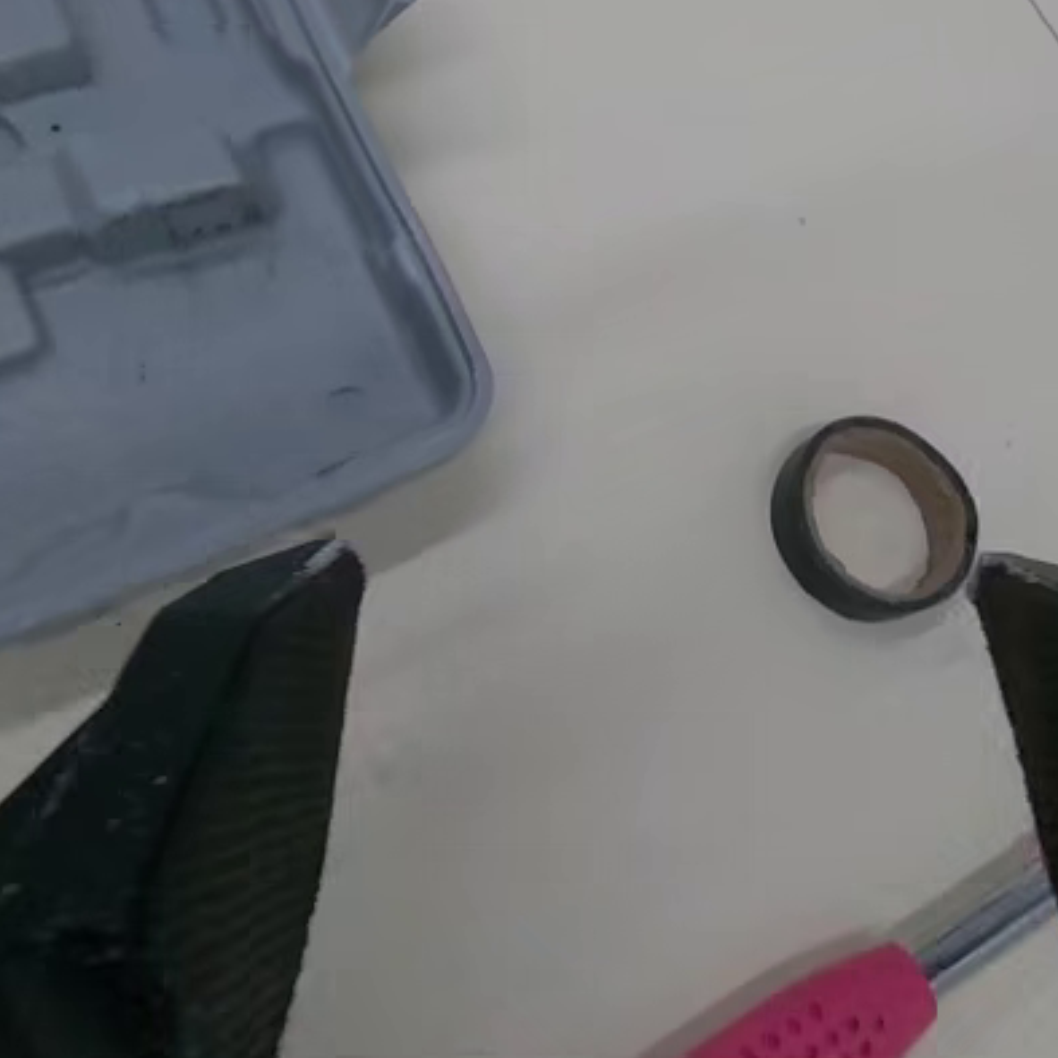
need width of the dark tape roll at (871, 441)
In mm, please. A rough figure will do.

44 mm

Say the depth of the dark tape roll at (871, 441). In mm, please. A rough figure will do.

233 mm

